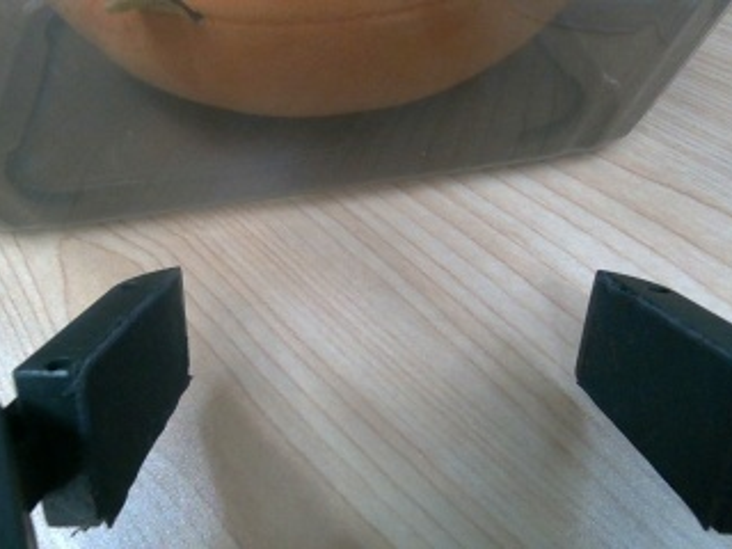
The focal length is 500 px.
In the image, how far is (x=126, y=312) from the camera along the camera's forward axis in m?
0.07

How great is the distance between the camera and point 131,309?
0.07m

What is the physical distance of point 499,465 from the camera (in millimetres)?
100

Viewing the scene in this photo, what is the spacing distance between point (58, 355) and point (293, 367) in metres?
0.05

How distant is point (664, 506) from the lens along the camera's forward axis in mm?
96

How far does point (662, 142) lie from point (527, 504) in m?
0.11

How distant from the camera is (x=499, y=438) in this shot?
102 mm

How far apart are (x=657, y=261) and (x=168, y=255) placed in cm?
12.2

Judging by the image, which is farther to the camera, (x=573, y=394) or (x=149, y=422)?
(x=573, y=394)

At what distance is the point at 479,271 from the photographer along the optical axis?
0.404 feet

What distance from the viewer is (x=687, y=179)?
0.14m

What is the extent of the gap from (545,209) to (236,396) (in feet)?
0.30

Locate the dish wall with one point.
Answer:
(307, 147)

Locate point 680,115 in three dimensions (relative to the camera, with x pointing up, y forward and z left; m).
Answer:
(0.047, 0.152, -0.092)

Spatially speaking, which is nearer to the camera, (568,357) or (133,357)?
(133,357)

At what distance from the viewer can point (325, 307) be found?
11.7 centimetres

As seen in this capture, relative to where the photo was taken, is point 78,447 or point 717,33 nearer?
point 78,447

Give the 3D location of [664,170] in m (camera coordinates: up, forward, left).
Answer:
(0.028, 0.140, -0.081)
